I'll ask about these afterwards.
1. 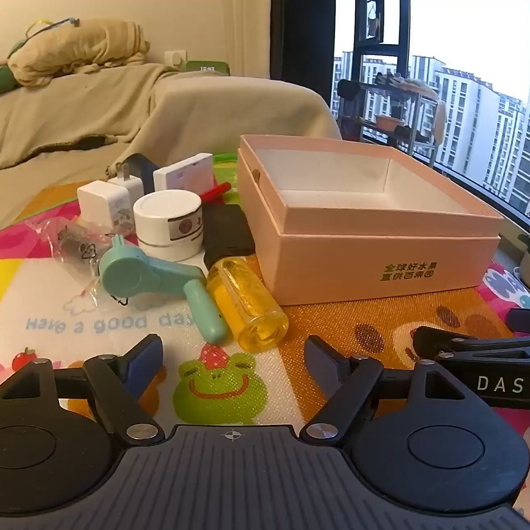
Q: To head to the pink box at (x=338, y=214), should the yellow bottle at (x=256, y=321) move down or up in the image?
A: Up.
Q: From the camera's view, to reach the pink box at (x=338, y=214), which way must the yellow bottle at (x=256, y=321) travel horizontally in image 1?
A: Right.
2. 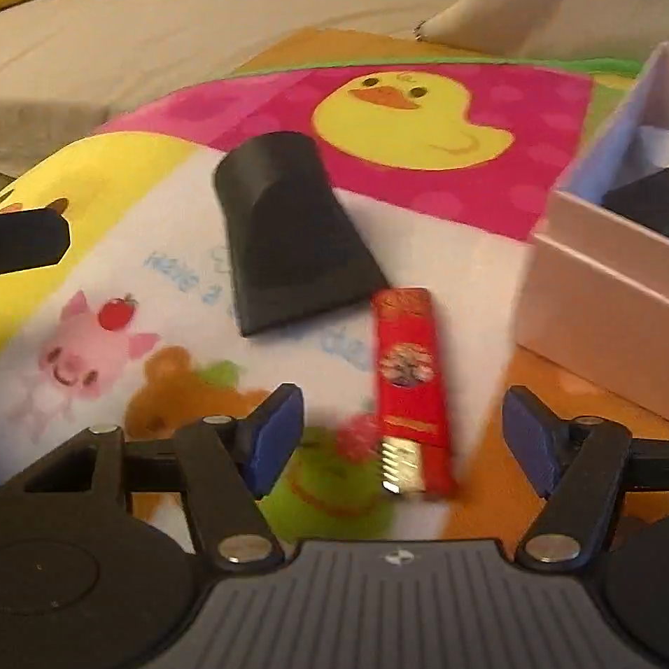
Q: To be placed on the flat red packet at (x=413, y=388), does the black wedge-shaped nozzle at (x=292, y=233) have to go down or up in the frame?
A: Down.
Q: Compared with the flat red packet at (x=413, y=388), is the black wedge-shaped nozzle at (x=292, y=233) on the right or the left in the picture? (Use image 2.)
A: Left.
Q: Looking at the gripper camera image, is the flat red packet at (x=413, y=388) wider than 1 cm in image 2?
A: Yep.
